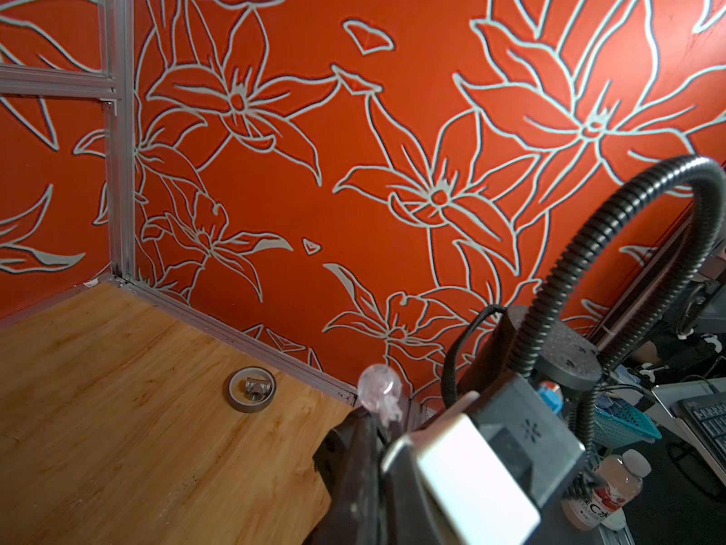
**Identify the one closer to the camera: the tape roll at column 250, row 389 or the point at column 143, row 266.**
Going with the tape roll at column 250, row 389.

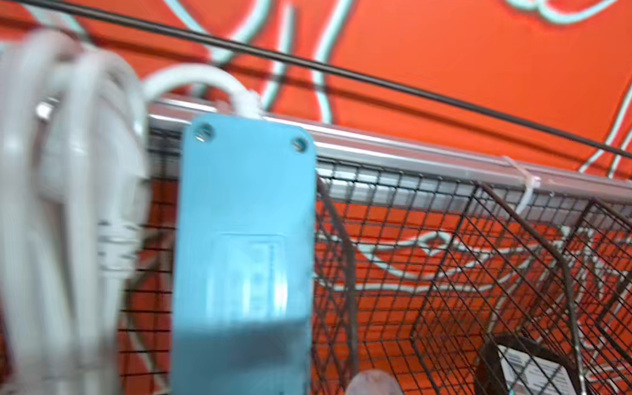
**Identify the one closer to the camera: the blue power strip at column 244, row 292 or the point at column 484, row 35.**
Going with the blue power strip at column 244, row 292.

